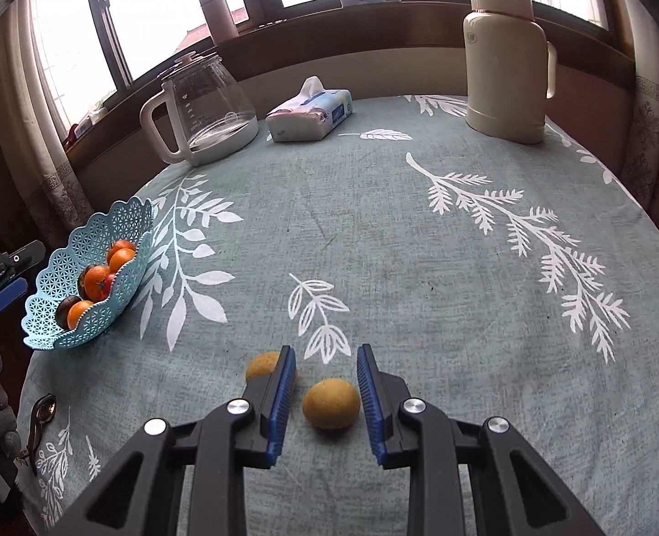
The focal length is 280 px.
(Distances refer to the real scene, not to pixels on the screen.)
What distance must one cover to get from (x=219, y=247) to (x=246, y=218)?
0.141 feet

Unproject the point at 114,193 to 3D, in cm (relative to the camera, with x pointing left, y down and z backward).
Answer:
(77.9, -28.4, -77.4)

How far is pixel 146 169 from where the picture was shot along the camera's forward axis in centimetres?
71.3

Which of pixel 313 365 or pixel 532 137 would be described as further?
pixel 532 137

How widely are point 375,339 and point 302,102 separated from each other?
0.37m

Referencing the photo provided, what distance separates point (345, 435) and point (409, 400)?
0.06m

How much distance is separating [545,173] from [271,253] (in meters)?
0.30

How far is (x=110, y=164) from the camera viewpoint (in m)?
0.69

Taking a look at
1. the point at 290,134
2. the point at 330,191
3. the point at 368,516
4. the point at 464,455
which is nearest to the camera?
the point at 464,455

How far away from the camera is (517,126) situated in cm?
27.7

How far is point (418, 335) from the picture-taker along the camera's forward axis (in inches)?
5.91

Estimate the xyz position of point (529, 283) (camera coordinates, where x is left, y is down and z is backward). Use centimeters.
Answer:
(-13.3, 0.9, -15.1)

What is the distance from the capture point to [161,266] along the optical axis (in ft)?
0.83

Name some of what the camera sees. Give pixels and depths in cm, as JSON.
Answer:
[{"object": "table", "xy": [420, 254], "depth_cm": 19.0}, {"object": "yellow fruit", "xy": [331, 403], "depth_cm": 11.6}]

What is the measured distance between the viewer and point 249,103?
1.425 feet

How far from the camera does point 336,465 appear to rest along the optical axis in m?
0.11

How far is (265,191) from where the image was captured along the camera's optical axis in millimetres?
297

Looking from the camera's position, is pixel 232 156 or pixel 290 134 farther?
pixel 232 156
